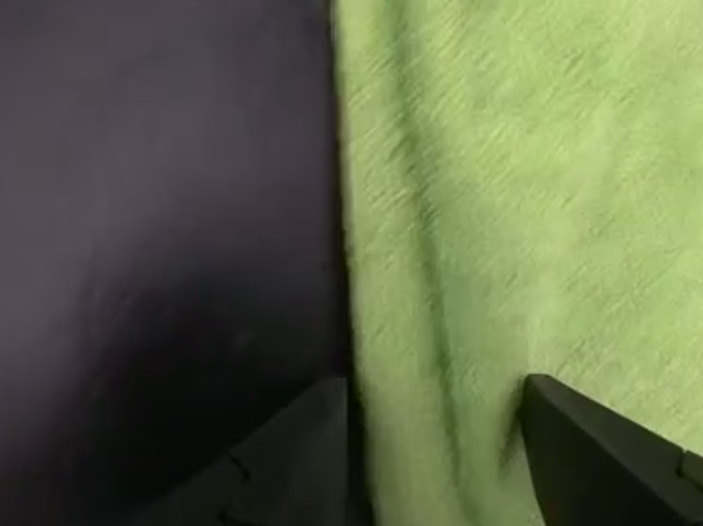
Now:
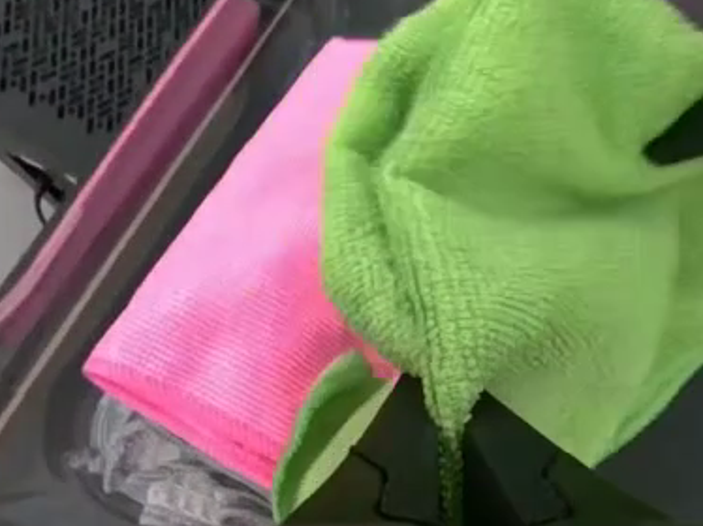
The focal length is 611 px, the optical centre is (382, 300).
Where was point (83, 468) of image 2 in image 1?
out of view
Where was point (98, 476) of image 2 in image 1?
out of view
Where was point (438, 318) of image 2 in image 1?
moved
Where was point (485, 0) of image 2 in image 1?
out of view
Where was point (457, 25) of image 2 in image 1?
out of view
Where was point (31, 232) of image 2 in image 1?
out of view
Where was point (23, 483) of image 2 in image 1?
out of view
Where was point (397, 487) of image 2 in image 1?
on the gripper
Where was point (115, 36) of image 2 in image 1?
out of view
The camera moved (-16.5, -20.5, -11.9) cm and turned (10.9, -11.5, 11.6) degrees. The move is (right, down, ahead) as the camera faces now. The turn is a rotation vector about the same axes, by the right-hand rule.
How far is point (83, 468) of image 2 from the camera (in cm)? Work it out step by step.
In image 1: out of view, so can't triangulate
Estimated depth ≈ 24.3 cm
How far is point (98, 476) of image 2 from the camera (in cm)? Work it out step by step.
In image 1: out of view, so can't triangulate
Estimated depth ≈ 24.3 cm
